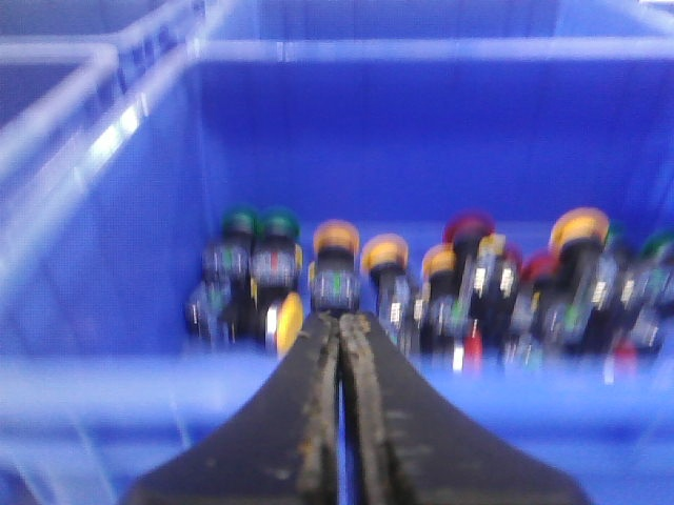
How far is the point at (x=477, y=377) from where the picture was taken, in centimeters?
15.2 centimeters.

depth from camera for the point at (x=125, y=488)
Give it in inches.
6.8 inches.

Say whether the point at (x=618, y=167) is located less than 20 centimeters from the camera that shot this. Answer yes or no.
No.

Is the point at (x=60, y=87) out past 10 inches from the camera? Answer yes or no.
Yes.

